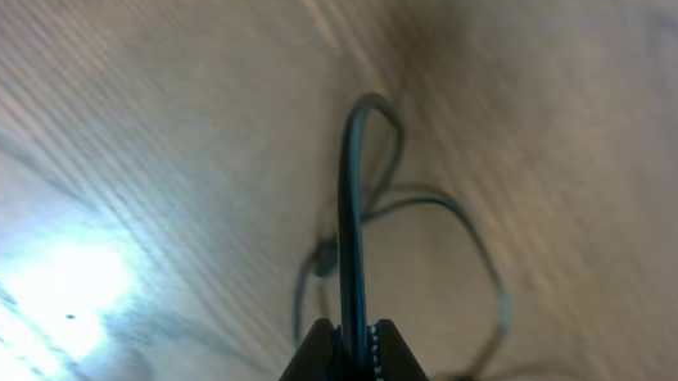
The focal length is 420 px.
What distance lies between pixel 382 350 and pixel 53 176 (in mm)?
247

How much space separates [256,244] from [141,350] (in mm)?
96

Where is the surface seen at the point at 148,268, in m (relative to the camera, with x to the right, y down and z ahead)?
(-0.118, 0.049, 0.262)

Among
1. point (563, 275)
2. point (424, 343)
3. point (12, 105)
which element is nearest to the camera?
point (12, 105)

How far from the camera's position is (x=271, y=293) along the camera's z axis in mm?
282

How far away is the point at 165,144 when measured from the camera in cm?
26.2

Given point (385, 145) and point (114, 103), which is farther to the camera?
point (385, 145)

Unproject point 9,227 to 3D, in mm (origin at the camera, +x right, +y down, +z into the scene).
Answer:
(-188, 21, 244)

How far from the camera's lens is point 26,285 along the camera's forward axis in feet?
0.809

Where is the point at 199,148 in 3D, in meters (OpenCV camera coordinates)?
(-0.088, -0.027, 0.267)

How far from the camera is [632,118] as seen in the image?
0.354 m

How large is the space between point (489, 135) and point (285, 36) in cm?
16.8

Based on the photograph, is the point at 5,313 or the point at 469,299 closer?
the point at 5,313

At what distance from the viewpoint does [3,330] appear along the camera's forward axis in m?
0.244

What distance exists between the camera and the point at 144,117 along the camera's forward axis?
0.849 feet

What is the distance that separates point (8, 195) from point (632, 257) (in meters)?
0.470

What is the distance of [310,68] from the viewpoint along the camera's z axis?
0.283 meters

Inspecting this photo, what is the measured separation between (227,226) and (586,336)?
1.038ft

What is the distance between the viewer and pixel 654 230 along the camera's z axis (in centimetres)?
36.6

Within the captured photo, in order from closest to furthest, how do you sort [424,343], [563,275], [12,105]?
[12,105] → [424,343] → [563,275]

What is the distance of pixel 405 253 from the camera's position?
30.5 cm

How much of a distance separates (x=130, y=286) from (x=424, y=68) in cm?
24.6

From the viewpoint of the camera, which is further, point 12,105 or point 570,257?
point 570,257
